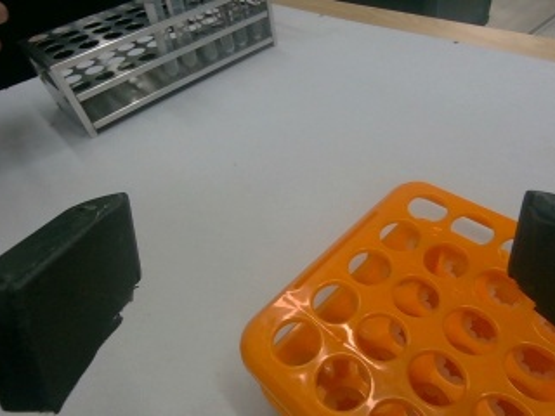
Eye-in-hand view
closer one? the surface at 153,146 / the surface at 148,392 the surface at 148,392
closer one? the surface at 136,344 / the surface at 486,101 the surface at 136,344
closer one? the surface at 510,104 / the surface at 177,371 the surface at 177,371
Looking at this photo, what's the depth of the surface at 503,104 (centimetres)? 30.5 cm
